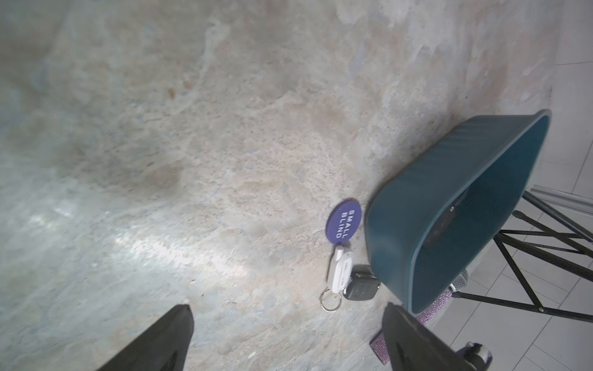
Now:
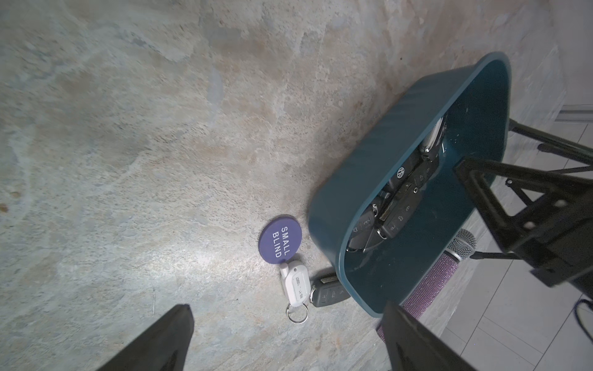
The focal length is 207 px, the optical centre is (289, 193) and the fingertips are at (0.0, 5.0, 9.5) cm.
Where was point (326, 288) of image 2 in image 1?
[361, 282]
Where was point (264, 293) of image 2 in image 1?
[313, 271]
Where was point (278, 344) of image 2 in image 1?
[302, 330]
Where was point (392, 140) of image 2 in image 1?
[463, 157]
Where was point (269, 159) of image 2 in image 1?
[364, 142]
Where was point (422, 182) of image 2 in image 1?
[457, 204]
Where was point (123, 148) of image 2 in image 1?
[279, 81]
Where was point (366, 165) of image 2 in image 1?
[440, 171]
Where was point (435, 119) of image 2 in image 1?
[505, 148]
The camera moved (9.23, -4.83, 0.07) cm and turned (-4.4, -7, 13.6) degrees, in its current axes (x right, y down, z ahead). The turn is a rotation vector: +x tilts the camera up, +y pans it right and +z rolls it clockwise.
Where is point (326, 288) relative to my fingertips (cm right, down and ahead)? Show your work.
Same point in image 1: (361, 282)
Lens distortion: small
Corrected for the turn = (361, 282) rotated by (4.4, 7, -13.6) degrees = (406, 246)
Disparity in x = 406 - 326 = 80 px
Pixels from centre = 406 - 289 = 117 px
Depth = (focal length * move right - pixels from centre * move ahead) / disparity = (207 * 9.23 - 117 * 0.07) / 80 = (1910.61 - 8.19) / 80 = 1902.42 / 80 = 23.8 cm
Right of the camera ≈ 4.3 cm
Down from the camera ≈ 10.2 cm
Offset = (right, down, depth) - fingertips = (4.3, 10.2, 23.8) - (0.0, 5.0, 9.5) = (4.3, 5.2, 14.3) cm
Between the fingers? no
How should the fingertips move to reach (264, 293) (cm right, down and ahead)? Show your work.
Same point in image 1: (313, 271)
Lens distortion: small
Corrected for the turn = (313, 271) rotated by (4.4, 7, -13.6) degrees = (354, 245)
Disparity in x = 354 - 264 = 90 px
Pixels from centre = 354 - 289 = 65 px
Depth = (focal length * move right - pixels from centre * move ahead) / disparity = (207 * 9.23 - 65 * 0.07) / 90 = (1910.61 - 4.55) / 90 = 1906.06 / 90 = 21.2 cm
Right of the camera ≈ -2.5 cm
Down from the camera ≈ 9.5 cm
Offset = (right, down, depth) - fingertips = (-2.5, 9.5, 21.2) - (0.0, 5.0, 9.5) = (-2.5, 4.5, 11.7) cm
Between the fingers? no
